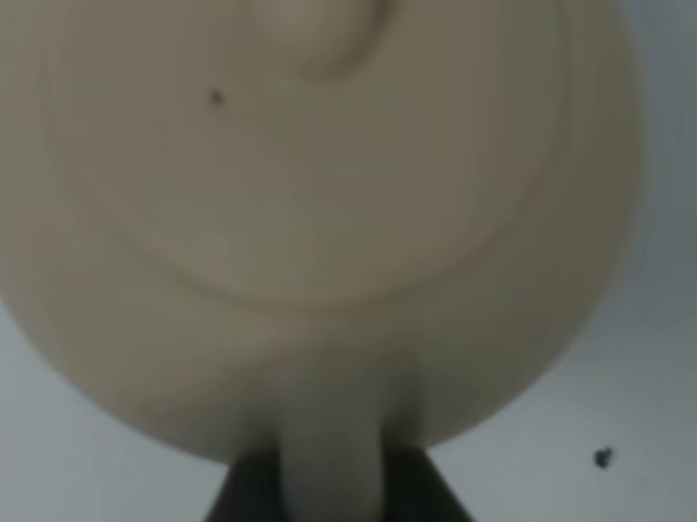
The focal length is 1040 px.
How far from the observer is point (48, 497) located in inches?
9.57

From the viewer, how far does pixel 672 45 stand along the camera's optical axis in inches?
9.55

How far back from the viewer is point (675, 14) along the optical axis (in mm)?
241

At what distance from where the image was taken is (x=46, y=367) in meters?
0.23

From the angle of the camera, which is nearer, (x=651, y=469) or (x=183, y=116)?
(x=183, y=116)

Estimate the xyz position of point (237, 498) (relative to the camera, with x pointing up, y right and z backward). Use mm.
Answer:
(-24, -11, -103)

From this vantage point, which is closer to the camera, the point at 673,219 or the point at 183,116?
the point at 183,116

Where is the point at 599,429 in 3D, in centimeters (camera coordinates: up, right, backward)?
(-4.1, 6.2, -26.3)

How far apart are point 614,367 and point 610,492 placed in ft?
0.11

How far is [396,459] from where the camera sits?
11.2 centimetres

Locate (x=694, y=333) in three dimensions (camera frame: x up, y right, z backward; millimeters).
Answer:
(-18, 84, -261)

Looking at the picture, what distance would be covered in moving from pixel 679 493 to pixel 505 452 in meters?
0.05

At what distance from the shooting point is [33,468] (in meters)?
0.24

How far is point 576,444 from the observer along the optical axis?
0.862 ft

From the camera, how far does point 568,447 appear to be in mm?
263

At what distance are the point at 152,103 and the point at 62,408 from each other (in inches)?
3.26

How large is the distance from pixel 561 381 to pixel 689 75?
0.08 m

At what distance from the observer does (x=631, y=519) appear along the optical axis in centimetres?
27.1
